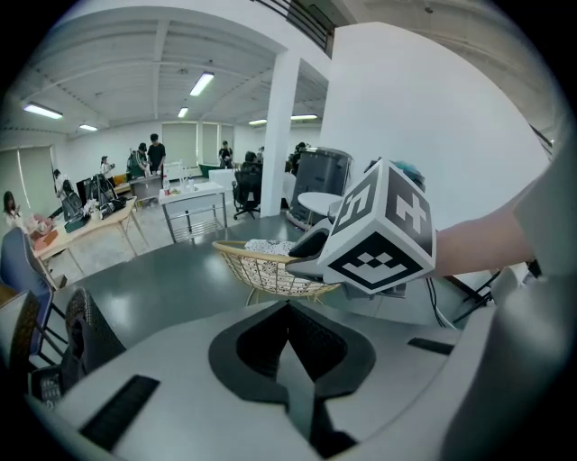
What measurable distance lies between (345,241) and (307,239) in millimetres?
140

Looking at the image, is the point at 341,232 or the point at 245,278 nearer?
the point at 341,232

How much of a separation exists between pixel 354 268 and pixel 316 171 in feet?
5.31

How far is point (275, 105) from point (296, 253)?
2.06 meters

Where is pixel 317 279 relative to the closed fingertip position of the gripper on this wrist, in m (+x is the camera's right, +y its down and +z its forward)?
(0.031, 0.011, 0.061)

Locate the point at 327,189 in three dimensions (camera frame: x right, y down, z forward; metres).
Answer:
(0.455, -0.480, 1.506)

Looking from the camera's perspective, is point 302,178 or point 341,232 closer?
point 341,232

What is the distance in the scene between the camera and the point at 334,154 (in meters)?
1.31

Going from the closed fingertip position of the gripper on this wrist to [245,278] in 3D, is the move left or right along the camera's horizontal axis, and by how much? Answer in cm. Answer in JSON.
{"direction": "left", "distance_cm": 12.3}

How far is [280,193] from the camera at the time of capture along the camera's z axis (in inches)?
85.39

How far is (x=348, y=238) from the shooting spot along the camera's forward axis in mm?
83

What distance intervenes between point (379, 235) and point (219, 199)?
1.76 m

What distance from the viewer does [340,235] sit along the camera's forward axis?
0.10 metres

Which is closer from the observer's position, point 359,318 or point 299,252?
point 359,318

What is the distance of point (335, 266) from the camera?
0.339 feet

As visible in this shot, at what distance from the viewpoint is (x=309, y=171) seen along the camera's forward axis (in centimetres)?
159.0

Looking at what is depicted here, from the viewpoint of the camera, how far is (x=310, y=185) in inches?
64.56

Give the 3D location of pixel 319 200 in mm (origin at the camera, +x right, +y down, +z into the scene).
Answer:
(207, -202, 875)

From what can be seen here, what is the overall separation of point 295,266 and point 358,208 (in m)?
0.14

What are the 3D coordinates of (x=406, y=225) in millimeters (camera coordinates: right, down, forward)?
(71, -3, 67)

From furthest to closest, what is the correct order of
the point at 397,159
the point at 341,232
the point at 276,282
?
the point at 397,159 → the point at 276,282 → the point at 341,232

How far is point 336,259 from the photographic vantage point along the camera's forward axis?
9.7cm

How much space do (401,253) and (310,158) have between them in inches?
67.37

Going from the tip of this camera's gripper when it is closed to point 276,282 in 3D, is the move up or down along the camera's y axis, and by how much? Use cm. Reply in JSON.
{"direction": "down", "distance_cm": 7.2}

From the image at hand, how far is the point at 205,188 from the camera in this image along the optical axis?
1.41 metres

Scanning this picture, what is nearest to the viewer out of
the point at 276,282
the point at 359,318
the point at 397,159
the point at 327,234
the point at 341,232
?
the point at 359,318

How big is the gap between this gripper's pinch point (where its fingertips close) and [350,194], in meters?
0.11
